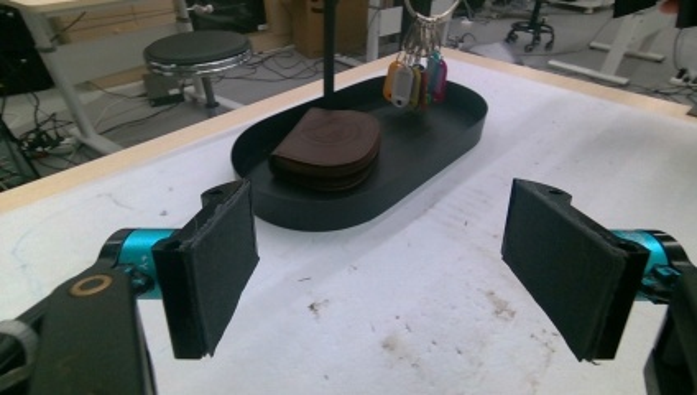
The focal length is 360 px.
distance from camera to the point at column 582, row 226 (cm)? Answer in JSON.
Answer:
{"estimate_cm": 7.4}
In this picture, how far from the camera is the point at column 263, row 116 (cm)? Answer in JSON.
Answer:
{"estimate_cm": 46.5}
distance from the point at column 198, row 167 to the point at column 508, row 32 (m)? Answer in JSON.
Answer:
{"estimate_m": 3.280}
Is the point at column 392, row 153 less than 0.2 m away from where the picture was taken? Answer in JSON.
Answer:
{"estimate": false}
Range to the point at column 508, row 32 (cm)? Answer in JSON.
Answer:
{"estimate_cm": 294.6}
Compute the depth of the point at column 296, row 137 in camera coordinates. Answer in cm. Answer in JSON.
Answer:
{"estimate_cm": 32.5}
